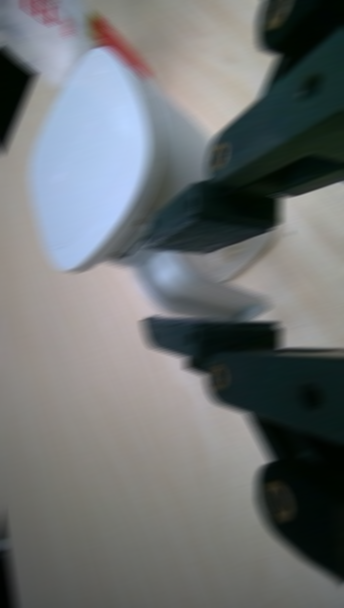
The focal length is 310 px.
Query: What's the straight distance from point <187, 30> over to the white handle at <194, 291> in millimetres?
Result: Approx. 255 mm
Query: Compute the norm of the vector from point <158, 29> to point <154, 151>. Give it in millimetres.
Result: Approx. 258 mm
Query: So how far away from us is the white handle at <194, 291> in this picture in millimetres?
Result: Approx. 122 mm
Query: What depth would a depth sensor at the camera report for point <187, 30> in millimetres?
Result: Approx. 252 mm
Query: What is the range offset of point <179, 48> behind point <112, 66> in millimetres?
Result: Approx. 139 mm
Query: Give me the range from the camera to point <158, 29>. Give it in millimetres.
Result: Approx. 276 mm
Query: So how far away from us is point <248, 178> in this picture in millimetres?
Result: Approx. 71 mm
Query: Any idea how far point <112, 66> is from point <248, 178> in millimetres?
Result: Approx. 87 mm
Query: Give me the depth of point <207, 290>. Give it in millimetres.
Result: Approx. 125 mm
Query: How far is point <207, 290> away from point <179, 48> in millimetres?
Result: Approx. 246 mm
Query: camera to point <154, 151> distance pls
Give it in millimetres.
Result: Approx. 106 mm
